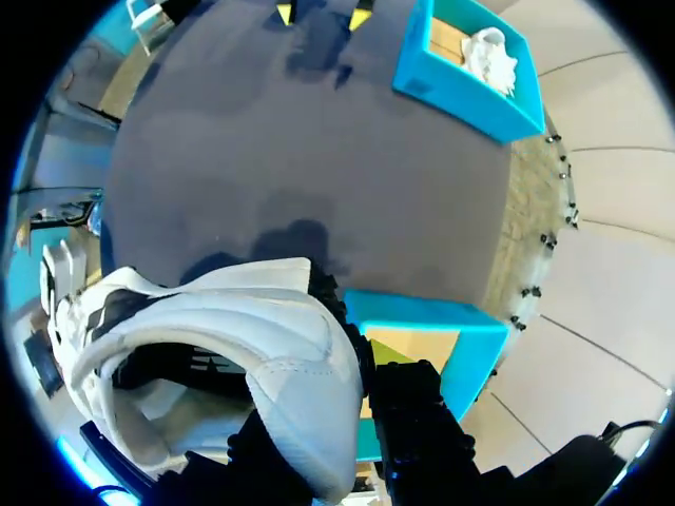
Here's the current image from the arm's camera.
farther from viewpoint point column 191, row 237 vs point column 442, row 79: point column 191, row 237
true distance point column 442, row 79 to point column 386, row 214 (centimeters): 27.5
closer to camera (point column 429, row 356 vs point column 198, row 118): point column 198, row 118
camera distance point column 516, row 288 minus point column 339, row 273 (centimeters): 110.4
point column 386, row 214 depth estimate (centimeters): 38.9
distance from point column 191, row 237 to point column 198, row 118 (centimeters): 23.6
